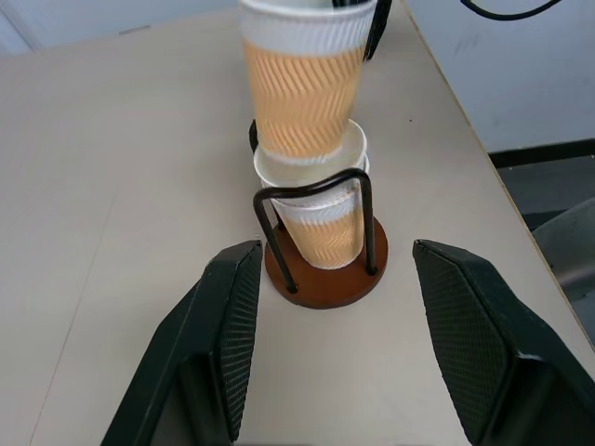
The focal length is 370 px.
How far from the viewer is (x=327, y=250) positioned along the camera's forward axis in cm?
26.6

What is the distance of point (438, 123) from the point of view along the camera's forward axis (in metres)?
0.38

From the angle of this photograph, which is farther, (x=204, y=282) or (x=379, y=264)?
(x=379, y=264)

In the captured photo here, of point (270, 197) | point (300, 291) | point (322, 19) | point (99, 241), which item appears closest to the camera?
point (322, 19)

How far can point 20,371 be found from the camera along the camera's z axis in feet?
1.02

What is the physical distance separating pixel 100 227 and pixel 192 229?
11.2cm

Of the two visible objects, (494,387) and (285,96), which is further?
(285,96)

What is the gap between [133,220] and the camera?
388 mm

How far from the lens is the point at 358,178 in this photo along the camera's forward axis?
0.21 m

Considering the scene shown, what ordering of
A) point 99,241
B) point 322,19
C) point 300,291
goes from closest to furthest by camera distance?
point 322,19 → point 300,291 → point 99,241

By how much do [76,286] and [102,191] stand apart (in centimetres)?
12.3

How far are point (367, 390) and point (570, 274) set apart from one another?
1.113 feet

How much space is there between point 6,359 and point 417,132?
17.51 inches

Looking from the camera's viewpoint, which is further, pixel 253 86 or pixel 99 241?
pixel 99 241

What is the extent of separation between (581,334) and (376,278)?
0.466 ft

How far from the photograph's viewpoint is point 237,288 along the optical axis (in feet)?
0.25

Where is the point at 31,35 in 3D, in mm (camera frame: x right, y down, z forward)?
(-602, -427, 817)

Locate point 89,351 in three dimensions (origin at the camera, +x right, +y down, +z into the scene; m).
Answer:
(-0.178, 0.109, 0.310)

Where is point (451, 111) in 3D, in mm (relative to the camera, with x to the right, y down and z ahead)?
(165, -122, 390)

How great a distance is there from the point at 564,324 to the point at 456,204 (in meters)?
0.12

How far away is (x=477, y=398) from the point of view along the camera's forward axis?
69 mm

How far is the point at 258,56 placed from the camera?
0.17 m

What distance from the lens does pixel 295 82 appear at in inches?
6.69
